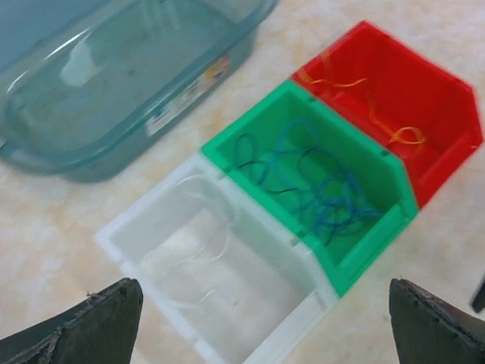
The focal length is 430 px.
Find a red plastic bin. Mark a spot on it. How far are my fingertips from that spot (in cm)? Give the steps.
Where the fingertips would meet: at (263, 291), depth ≈ 14.9 cm
Red plastic bin: at (384, 87), depth ≈ 48.6 cm
Forward = object depth − fingertip depth = 48.6 − 14.9 = 33.7 cm
Right of the fingertips ≈ 13.7 cm
Down from the fingertips ≈ -18.8 cm
Distance = √(forward² + right² + down²) = √(33.7² + 13.7² + (-18.8)²) = 40.9 cm
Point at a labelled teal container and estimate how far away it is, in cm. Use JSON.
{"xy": [65, 77], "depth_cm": 52.8}
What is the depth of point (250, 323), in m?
0.405
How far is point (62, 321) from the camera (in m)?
0.103
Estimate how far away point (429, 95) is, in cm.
45.3
